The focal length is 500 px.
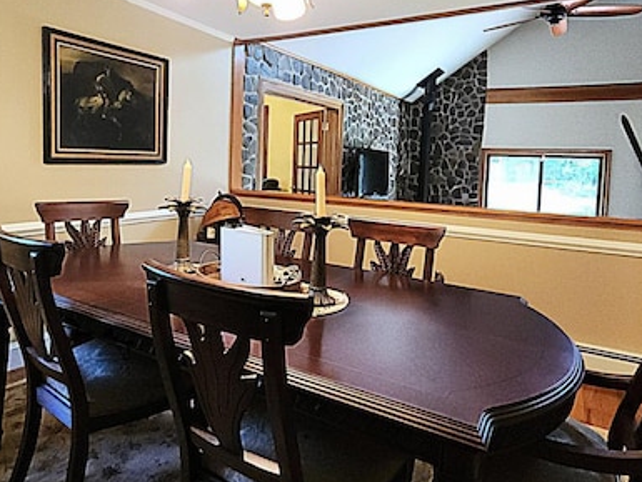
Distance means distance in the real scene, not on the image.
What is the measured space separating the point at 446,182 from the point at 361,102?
2.70 metres

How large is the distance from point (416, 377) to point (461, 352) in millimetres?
213

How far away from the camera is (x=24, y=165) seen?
276cm

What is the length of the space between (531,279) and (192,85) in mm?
2777

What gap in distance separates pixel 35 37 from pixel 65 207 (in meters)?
1.03

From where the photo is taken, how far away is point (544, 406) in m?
1.08

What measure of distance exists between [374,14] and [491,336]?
2650 millimetres

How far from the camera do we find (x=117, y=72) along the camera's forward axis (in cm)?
313

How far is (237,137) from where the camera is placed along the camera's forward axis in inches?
167

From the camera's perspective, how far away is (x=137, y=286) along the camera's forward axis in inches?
74.2

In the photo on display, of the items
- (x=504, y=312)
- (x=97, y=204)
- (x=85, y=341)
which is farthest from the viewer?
(x=97, y=204)

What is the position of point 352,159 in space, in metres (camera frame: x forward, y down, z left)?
(6.30, -1.06, -0.40)

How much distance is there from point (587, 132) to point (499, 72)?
160cm

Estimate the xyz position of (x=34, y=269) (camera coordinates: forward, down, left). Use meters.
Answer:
(1.48, 0.08, 0.84)

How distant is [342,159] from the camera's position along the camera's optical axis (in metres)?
6.09

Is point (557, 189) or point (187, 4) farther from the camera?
point (557, 189)

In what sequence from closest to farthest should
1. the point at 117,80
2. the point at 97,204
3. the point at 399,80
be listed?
the point at 97,204
the point at 117,80
the point at 399,80

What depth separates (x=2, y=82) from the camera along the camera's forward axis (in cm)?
258

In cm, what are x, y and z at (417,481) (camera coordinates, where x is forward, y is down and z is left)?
(211, 95, -39)

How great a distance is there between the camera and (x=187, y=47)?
12.0 feet

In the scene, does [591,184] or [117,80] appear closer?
[117,80]

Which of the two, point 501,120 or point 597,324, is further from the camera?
point 501,120

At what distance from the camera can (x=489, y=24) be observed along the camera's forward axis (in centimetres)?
674
